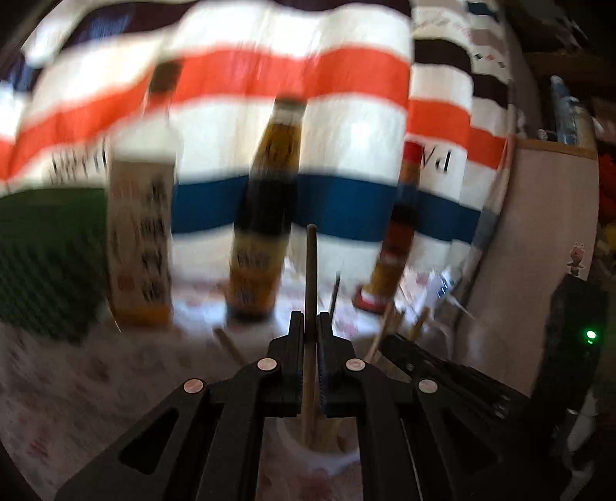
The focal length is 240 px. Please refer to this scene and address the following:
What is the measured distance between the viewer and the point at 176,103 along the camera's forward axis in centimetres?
16.4

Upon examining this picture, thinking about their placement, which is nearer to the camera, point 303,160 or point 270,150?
point 270,150

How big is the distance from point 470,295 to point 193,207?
1.409 feet

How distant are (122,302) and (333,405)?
203mm

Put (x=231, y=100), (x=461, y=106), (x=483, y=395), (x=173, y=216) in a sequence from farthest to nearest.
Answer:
1. (x=461, y=106)
2. (x=173, y=216)
3. (x=231, y=100)
4. (x=483, y=395)

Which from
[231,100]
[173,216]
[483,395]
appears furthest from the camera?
[173,216]

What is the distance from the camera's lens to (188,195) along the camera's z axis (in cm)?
20.8

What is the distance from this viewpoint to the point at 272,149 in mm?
202

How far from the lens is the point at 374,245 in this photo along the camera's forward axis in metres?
0.231

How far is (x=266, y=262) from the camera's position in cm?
23.0

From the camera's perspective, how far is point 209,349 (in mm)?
201

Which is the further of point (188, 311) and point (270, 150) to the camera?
point (188, 311)

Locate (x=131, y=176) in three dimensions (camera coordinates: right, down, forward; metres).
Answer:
(-0.136, -0.063, 0.139)

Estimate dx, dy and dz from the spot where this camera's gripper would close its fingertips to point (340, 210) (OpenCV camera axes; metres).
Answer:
(0.031, -0.077, 0.079)

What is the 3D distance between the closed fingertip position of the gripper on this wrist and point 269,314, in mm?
138

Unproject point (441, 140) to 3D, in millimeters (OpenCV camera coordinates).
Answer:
(186, -162, 259)

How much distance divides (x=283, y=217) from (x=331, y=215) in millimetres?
48

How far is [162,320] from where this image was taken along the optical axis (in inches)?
7.78

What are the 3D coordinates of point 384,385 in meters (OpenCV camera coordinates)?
(0.025, 0.041, 0.066)

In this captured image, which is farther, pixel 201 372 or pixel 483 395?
pixel 201 372

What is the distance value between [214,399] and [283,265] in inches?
7.40

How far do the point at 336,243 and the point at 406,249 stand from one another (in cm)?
14.2

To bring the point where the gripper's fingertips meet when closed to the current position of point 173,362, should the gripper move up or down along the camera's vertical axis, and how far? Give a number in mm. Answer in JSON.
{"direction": "down", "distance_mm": 67}

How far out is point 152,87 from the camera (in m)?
0.129

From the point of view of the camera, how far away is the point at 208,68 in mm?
159

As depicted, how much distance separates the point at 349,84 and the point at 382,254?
210mm

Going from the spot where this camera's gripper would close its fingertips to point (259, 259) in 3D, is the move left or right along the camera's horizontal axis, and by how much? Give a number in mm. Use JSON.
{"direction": "left", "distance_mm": 45}
